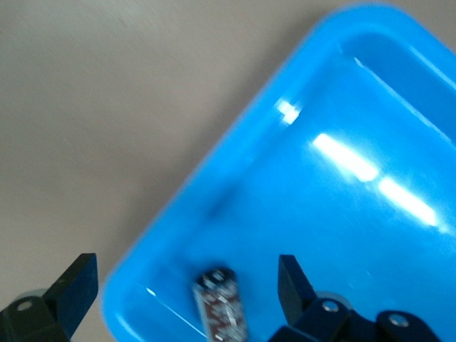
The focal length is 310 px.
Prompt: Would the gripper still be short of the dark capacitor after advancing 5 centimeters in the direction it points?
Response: No.

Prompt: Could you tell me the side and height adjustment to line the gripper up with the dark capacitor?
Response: Right: 2 centimeters, then down: 4 centimeters.

